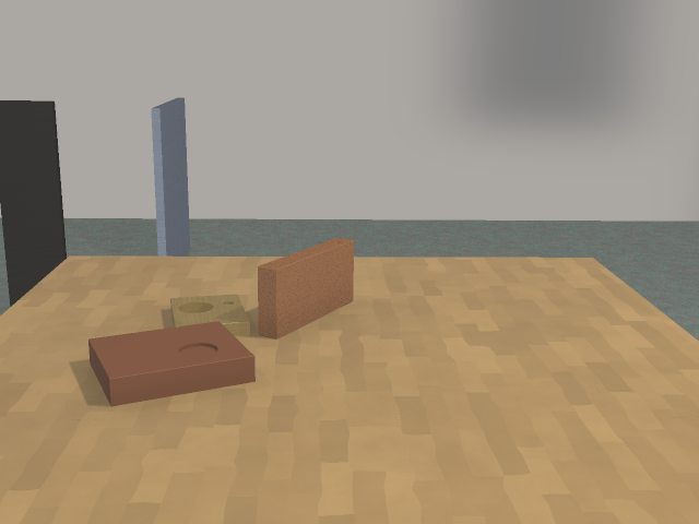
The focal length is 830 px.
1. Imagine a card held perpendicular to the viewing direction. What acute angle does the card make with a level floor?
approx. 75 degrees
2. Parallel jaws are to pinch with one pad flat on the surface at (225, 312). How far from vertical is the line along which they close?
approx. 0 degrees
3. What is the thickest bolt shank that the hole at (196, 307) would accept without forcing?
approx. 3.8 centimeters
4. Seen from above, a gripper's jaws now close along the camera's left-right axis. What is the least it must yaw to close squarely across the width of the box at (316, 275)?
approx. 31 degrees
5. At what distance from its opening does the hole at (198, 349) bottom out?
approx. 0.3 centimeters
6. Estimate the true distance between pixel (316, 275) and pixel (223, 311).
approx. 10.6 centimeters
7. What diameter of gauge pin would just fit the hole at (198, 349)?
approx. 3.5 centimeters
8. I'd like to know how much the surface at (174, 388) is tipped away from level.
approx. 90 degrees
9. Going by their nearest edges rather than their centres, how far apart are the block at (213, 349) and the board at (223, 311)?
approx. 2.0 centimeters
